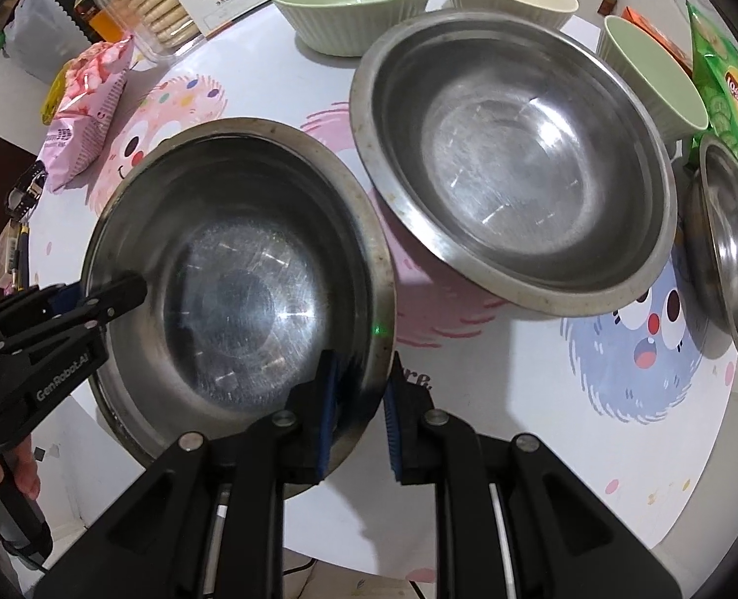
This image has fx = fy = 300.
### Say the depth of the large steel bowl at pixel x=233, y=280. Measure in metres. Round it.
0.16 m

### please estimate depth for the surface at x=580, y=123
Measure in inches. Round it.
5 in

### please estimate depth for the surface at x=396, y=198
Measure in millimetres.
106 mm

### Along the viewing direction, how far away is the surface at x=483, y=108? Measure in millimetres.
157 mm

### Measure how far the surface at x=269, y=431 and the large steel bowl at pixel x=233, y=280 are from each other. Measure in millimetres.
110 mm

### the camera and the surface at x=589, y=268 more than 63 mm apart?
yes

